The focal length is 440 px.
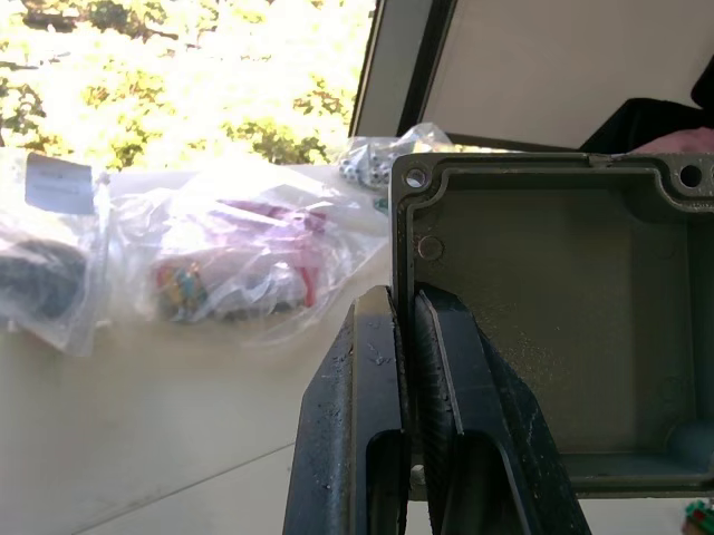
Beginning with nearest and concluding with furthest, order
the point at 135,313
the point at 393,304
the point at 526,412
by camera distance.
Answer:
the point at 526,412, the point at 393,304, the point at 135,313

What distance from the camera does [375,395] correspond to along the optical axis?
63 millimetres

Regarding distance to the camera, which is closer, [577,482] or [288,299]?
[577,482]

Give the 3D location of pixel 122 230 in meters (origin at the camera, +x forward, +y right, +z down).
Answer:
(0.313, -0.170, -0.028)

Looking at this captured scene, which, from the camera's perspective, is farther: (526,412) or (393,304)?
(393,304)

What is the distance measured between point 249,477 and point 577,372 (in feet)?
0.61

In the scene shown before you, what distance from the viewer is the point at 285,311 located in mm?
298

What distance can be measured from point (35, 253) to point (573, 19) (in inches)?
38.17

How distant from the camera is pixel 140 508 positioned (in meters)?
0.21

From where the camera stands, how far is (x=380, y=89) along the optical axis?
760mm

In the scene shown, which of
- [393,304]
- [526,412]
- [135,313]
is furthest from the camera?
[135,313]

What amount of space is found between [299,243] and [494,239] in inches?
10.16

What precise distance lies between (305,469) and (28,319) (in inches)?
9.32

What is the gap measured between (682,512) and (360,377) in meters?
0.32

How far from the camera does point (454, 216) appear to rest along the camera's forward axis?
10.6 cm

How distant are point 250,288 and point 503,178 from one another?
0.731 feet

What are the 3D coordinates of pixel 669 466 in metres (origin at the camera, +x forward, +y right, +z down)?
(0.100, 0.071, 0.045)

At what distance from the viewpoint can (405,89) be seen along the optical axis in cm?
73.7

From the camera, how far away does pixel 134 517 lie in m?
0.20

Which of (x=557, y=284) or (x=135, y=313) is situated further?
(x=135, y=313)

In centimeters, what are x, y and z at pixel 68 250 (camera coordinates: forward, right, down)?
(25.3, -16.9, -1.1)

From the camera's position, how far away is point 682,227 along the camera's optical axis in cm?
10.8

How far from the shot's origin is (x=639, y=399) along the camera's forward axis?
107 millimetres
